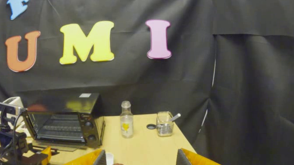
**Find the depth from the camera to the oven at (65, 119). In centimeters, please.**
57.2 cm

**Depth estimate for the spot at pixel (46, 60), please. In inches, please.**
28.6 in

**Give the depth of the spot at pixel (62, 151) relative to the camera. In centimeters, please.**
45.3 cm

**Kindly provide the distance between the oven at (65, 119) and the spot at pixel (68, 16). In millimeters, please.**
742 mm

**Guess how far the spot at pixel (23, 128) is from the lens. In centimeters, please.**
51.6 cm

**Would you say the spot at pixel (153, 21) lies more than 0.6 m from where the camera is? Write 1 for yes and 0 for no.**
1

